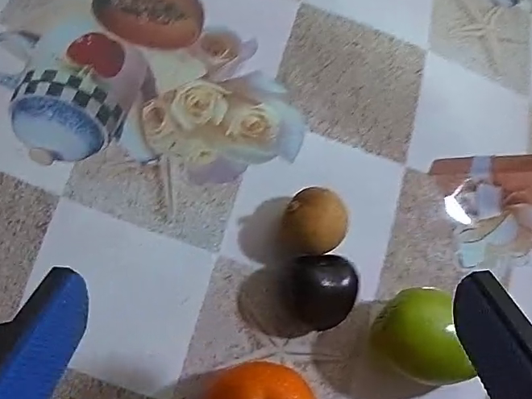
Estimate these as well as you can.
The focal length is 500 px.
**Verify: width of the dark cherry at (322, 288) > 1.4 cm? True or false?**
True.

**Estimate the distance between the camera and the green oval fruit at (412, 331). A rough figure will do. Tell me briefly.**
16 cm or so.

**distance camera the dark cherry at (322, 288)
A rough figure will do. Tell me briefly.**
It's 17 cm away.

